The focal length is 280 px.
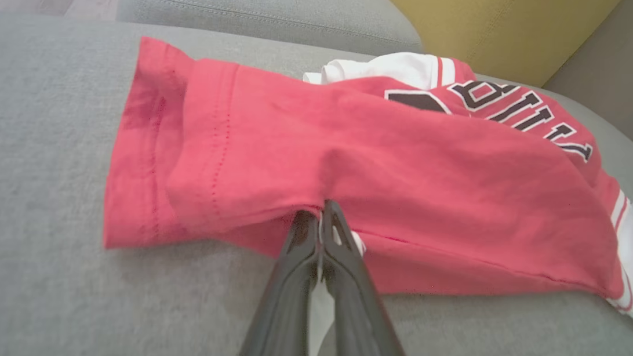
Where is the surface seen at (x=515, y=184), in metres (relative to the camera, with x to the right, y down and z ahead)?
(0.115, 0.003, 0.160)

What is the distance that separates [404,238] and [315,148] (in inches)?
2.39

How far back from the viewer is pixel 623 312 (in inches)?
6.87

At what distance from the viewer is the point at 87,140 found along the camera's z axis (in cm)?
14.9

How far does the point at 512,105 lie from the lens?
211 mm

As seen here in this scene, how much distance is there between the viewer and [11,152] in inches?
5.23

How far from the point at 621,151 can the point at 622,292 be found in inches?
13.59

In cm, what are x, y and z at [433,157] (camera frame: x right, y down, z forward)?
(6.3, -1.1, 15.3)

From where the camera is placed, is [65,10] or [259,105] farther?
[65,10]

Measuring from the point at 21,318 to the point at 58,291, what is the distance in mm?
13

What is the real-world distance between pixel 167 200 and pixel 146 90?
0.190 ft

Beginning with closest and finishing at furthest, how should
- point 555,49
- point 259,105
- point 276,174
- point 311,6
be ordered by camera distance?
point 276,174, point 259,105, point 311,6, point 555,49

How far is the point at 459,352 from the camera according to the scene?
0.131m

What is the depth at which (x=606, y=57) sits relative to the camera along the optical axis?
1.885 ft

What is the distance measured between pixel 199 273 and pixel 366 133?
0.103 meters

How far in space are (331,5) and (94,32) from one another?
0.388 m

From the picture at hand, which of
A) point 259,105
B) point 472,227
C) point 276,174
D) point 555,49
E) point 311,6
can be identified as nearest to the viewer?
point 276,174

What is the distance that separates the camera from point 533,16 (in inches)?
19.94

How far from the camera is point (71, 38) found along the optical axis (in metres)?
0.212

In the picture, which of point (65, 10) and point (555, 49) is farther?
point (65, 10)

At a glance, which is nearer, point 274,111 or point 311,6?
point 274,111

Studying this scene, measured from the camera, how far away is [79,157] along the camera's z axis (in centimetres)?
14.1

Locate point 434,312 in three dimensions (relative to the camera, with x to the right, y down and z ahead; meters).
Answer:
(0.060, 0.068, 0.140)
